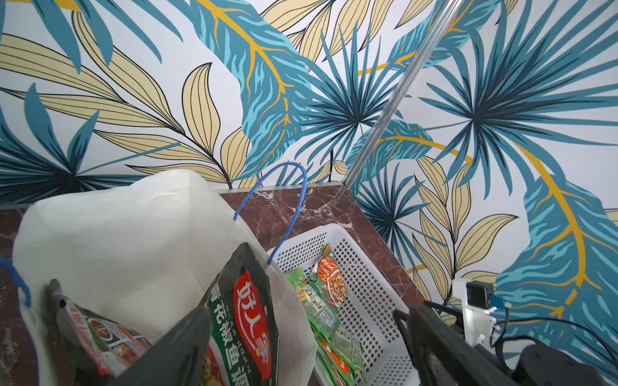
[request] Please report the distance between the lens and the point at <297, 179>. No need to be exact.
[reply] Seen from the camera, the point at <297, 179> lies at a depth of 87 cm.
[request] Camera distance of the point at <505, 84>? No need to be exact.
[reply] The distance from the camera to the point at <505, 84> comes out to 56 cm.
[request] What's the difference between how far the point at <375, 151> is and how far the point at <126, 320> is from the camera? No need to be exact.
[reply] The point at <375, 151> sits deeper in the scene than the point at <126, 320>, by 52 cm.
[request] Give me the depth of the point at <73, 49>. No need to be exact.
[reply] The z-distance from the camera to the point at <73, 49> is 36 cm.
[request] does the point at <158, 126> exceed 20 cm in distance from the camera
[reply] yes
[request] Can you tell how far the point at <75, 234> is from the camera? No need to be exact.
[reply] The camera sees the point at <75, 234> at a depth of 26 cm.
